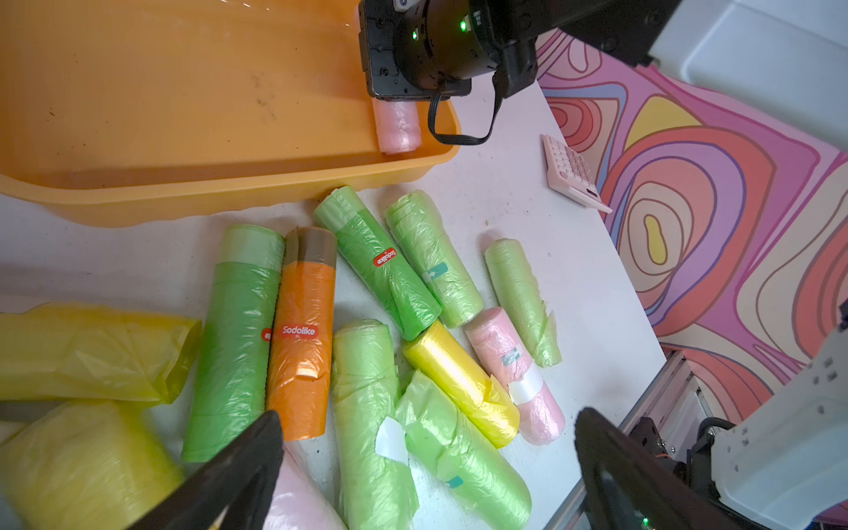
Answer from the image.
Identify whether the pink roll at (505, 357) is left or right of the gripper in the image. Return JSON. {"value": "right"}
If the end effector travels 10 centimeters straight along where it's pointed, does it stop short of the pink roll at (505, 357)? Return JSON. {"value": true}
